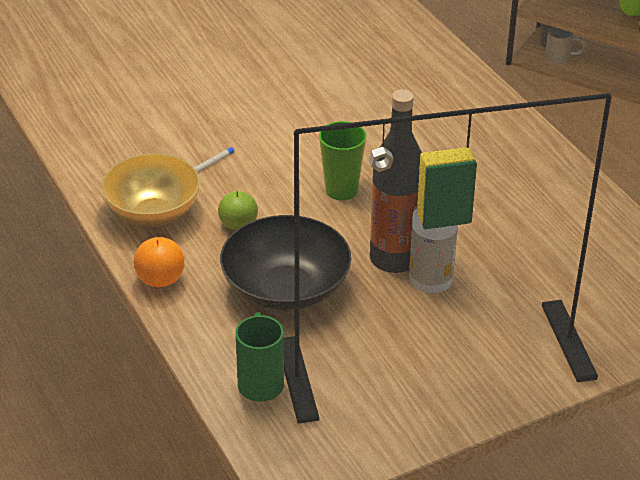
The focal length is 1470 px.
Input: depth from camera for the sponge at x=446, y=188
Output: About 1.85 m
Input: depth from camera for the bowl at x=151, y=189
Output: About 2.37 m
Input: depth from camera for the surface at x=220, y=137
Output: About 2.50 m
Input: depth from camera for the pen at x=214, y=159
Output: About 2.44 m
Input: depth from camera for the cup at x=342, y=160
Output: About 2.31 m
